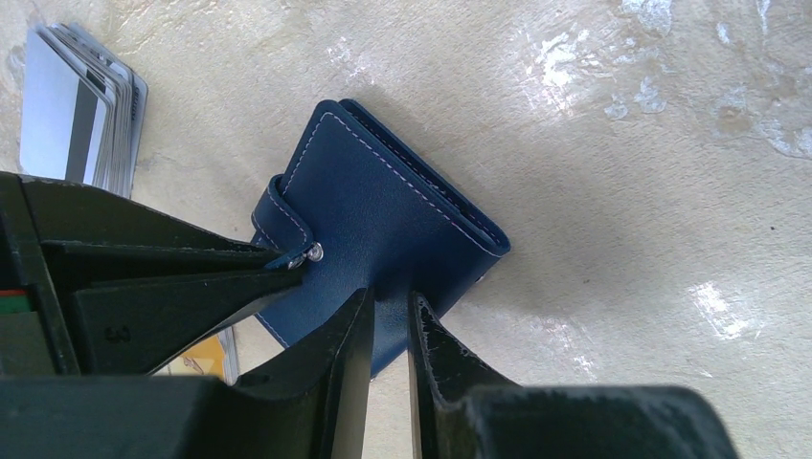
In the left-right direction, the card holder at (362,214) is displaced from the claw by 0.009 m left.
Only counting the approach direction, the card holder is forward of the fingertip plane by 0.017 m.
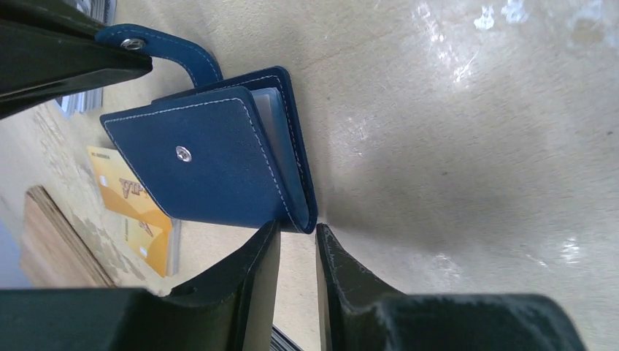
In the left-right direction, the navy card holder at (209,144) is displaced from the claw by 0.038 m left.
Only counting the approach direction, the navy card holder is forward of the fingertip plane by 0.023 m.
